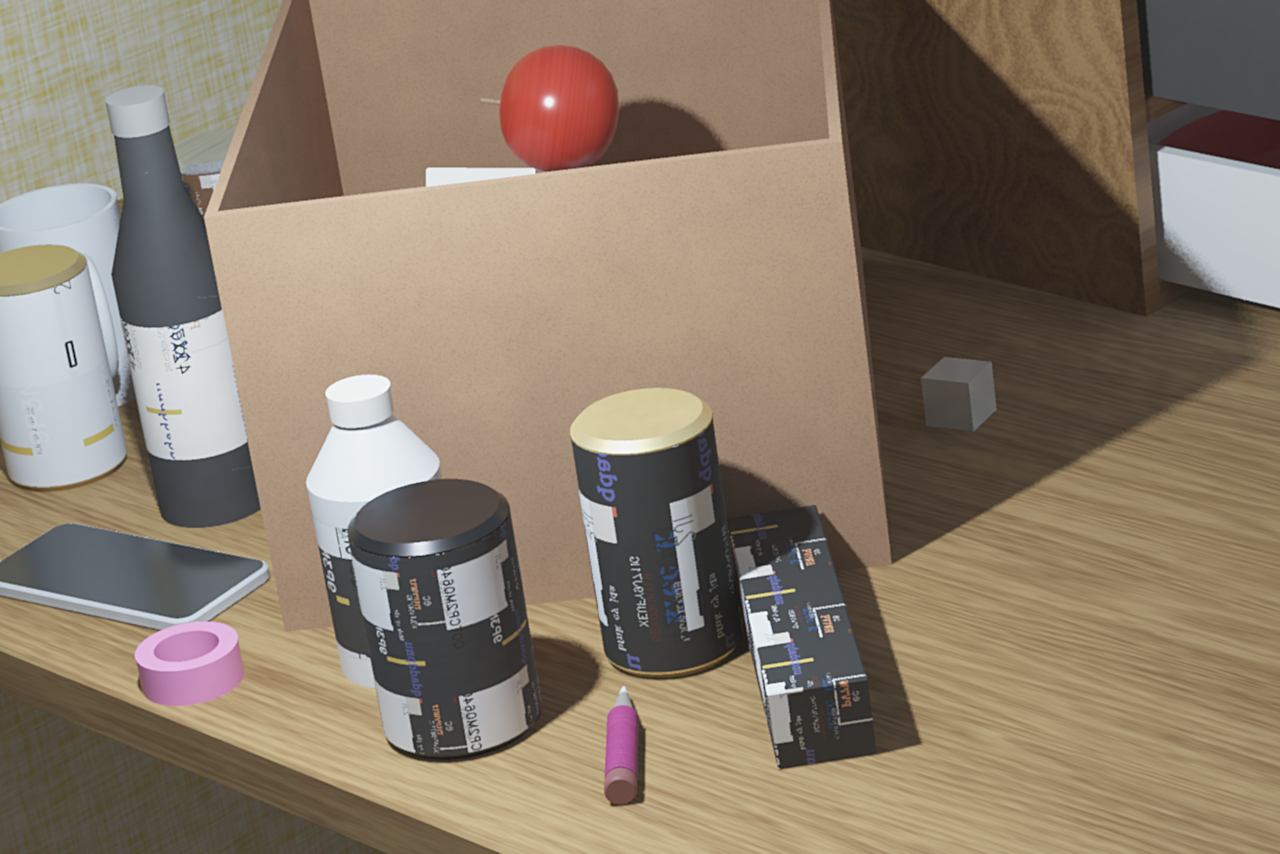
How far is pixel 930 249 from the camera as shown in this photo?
212.4 centimetres

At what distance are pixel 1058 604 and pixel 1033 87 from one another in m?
0.400

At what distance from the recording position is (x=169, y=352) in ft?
6.190

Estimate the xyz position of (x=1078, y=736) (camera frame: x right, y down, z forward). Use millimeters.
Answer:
(192, 136, 1604)

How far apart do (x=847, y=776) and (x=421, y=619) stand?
201 millimetres

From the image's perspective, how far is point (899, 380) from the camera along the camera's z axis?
1.982 m

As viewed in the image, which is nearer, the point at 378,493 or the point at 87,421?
the point at 378,493

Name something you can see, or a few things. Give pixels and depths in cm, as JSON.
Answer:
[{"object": "box", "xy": [800, 638], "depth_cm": 163.9}]

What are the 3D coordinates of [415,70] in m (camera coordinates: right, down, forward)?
(-0.129, -0.204, 2.097)

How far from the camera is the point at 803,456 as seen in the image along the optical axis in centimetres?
175.8

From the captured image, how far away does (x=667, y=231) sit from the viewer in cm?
171.2

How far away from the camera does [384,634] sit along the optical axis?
164.0 centimetres

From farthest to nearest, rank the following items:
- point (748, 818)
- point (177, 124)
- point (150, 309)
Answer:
point (177, 124)
point (150, 309)
point (748, 818)

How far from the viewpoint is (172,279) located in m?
1.872

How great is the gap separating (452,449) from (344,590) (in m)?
0.092

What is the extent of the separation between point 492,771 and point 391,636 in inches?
3.00

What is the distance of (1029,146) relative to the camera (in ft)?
6.670

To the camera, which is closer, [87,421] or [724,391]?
[724,391]
